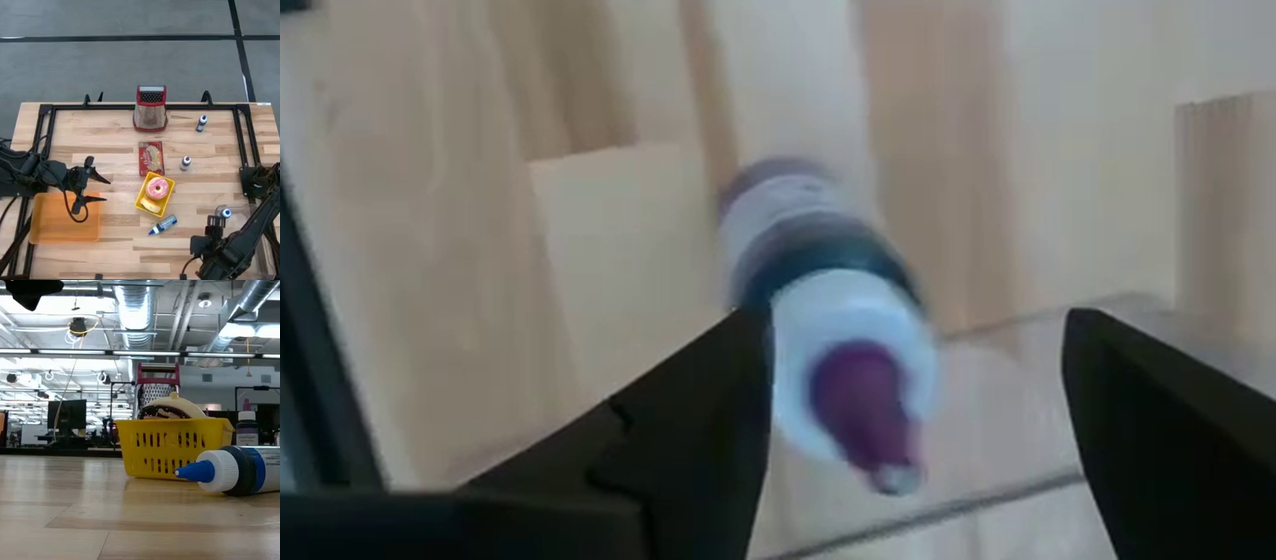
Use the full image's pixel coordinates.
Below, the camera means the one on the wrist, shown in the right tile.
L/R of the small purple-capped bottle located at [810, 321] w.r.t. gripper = left
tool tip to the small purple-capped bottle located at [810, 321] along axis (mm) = 7
